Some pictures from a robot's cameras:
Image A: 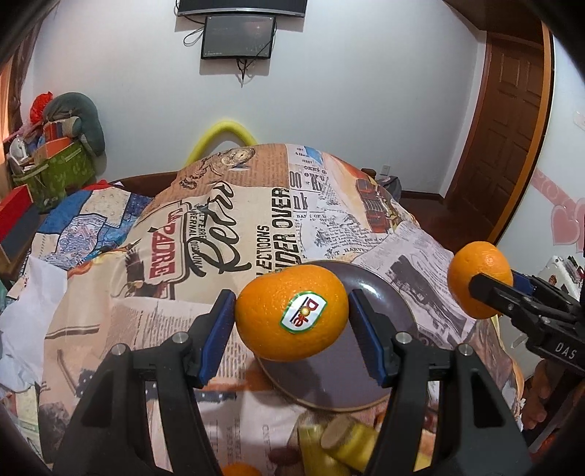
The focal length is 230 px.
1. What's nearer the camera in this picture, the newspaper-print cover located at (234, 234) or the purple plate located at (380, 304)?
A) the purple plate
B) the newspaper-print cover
A
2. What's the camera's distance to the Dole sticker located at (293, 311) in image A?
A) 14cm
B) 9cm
B
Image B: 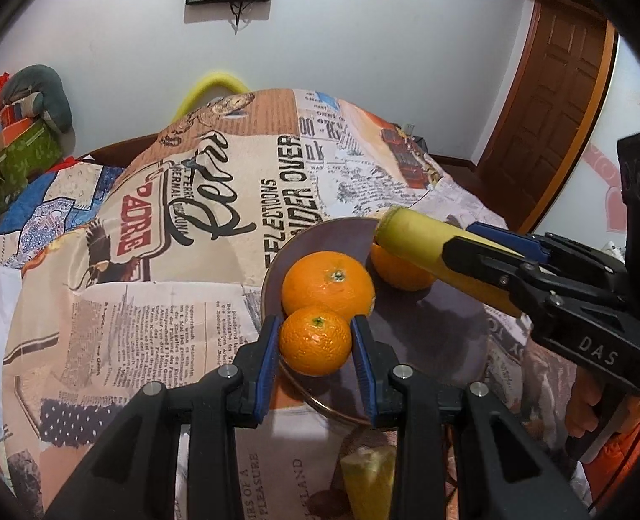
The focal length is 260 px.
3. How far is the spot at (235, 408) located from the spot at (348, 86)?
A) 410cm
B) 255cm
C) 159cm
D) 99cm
C
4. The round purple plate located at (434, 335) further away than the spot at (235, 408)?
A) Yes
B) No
A
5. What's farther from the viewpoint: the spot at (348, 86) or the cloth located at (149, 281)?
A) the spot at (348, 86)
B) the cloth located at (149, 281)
A
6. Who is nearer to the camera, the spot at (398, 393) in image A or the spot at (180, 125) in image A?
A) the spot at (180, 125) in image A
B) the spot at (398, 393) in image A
B
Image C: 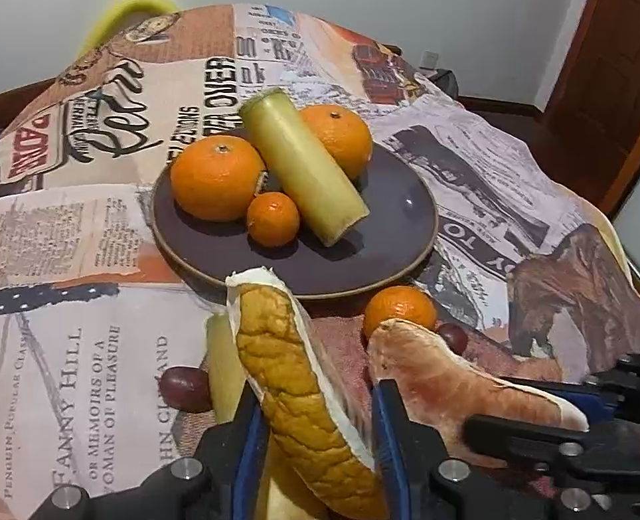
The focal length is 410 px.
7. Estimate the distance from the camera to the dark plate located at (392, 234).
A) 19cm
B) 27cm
B
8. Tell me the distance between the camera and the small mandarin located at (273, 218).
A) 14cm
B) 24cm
B
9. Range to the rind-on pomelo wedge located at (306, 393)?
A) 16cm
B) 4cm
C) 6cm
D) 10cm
D
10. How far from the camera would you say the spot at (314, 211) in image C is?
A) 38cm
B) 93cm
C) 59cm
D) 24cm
D
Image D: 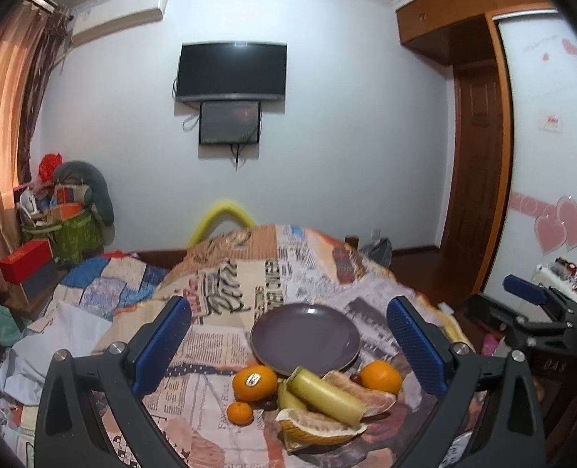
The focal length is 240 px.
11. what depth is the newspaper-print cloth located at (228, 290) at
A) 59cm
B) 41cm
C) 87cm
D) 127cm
A
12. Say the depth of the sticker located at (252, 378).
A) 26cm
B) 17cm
A
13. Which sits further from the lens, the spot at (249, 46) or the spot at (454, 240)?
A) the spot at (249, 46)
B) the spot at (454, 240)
B
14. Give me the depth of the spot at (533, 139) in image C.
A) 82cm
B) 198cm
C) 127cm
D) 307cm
B
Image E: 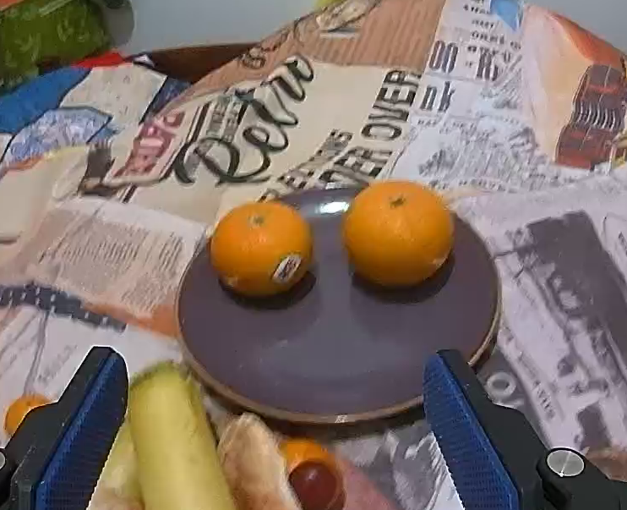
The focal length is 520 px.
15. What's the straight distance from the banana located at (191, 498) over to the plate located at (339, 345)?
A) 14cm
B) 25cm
A
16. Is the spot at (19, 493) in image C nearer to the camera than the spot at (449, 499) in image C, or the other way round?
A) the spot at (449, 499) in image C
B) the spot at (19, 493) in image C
A
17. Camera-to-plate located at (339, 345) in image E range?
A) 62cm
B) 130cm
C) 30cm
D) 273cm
C
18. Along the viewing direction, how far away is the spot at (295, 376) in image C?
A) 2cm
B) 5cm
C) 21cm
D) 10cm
D
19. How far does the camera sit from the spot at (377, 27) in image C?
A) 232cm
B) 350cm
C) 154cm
C
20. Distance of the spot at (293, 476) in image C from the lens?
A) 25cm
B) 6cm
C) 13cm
C
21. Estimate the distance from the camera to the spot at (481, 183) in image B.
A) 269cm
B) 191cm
B
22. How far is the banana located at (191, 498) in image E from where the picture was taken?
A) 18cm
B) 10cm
A
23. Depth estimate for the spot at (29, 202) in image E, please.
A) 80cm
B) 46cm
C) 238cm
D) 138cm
B
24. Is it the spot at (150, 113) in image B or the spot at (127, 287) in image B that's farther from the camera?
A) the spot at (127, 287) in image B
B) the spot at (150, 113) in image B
B
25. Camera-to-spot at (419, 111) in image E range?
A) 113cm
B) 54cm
B
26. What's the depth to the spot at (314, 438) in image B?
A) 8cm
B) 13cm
B
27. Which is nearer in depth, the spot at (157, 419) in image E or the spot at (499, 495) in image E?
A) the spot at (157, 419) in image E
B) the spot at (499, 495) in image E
B
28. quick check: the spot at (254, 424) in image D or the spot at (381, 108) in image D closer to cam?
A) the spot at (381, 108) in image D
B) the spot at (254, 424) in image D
B
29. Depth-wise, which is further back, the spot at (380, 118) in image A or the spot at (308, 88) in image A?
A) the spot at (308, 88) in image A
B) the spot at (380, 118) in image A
B
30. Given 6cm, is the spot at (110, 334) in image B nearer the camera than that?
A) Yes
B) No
B
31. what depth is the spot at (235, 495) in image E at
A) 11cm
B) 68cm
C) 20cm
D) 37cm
C
